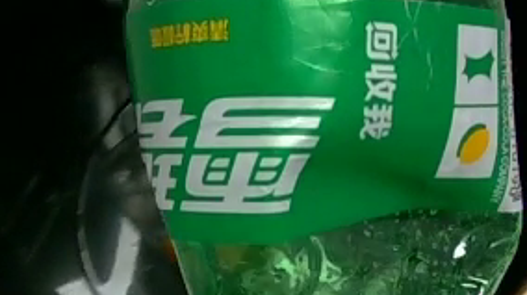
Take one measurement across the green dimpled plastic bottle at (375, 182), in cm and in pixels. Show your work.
Actual span: about 5.4 cm
Edges: (156, 198), (517, 172)
Span in the image = sqrt((517 - 156)^2 + (198 - 172)^2) = 362 px
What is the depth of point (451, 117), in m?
0.102
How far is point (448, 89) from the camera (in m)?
0.101
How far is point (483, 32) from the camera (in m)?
0.106
